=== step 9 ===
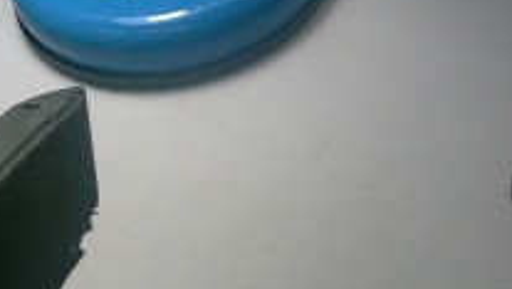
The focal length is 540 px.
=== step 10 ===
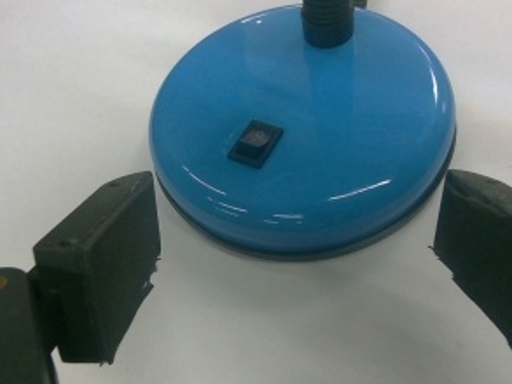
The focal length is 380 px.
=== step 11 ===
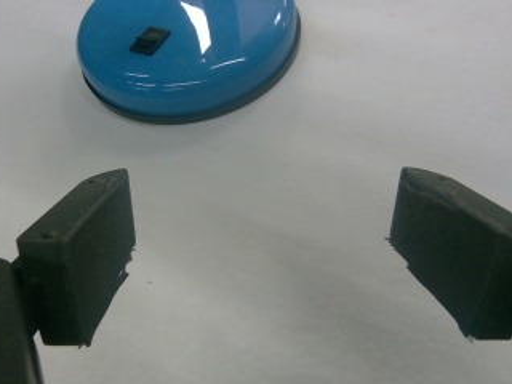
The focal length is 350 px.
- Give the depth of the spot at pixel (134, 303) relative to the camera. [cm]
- 14.7 centimetres
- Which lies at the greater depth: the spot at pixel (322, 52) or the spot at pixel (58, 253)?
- The spot at pixel (322, 52)
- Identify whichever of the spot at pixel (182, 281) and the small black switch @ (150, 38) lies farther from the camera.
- The small black switch @ (150, 38)
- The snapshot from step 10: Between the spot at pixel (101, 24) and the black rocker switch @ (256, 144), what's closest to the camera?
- The black rocker switch @ (256, 144)
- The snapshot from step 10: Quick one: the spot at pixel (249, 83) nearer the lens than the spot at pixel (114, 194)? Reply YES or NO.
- NO
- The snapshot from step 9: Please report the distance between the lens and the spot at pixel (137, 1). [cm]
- 19.7 centimetres
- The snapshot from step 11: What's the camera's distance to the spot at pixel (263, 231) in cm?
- 15.9 centimetres
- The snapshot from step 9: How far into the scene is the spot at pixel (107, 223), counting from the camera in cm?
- 17.7 centimetres
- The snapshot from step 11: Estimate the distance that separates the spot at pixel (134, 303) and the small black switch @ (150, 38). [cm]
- 14.1 centimetres
